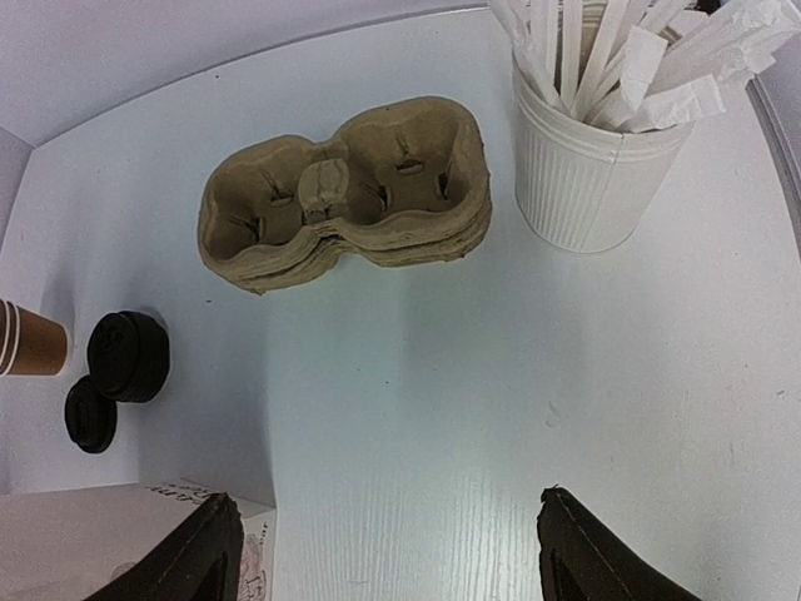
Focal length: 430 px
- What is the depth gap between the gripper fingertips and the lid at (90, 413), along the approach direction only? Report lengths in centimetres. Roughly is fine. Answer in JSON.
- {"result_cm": 23}
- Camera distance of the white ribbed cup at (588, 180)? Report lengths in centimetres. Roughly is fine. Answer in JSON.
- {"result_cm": 21}
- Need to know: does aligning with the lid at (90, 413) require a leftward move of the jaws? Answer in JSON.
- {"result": true}
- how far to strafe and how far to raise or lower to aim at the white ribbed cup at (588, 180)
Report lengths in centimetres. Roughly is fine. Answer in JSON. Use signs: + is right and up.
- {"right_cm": 11, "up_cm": 5}
